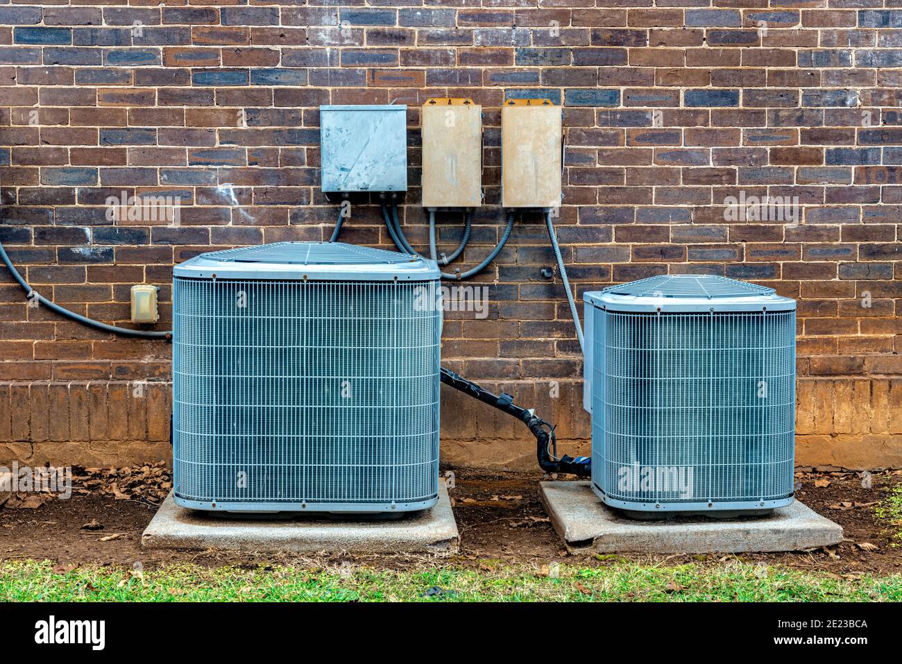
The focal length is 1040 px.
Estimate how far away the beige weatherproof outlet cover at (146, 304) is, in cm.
625.4
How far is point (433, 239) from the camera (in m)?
6.340
